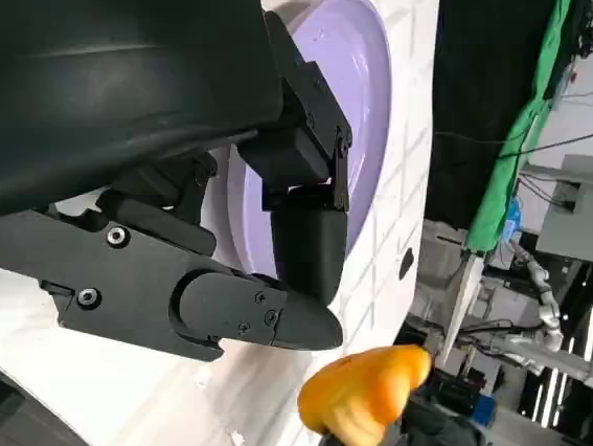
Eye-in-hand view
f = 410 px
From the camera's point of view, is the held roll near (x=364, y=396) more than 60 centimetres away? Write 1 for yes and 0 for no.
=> 0
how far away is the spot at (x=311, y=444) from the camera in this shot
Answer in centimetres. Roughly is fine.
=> Looks like 53 centimetres.
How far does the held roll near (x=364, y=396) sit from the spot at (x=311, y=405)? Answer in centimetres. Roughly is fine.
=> 4 centimetres
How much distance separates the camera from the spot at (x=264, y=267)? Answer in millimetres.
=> About 271 millimetres from the camera.
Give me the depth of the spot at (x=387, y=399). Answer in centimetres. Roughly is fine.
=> It's 26 centimetres away.
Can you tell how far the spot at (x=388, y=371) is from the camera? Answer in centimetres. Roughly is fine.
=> Maybe 26 centimetres.
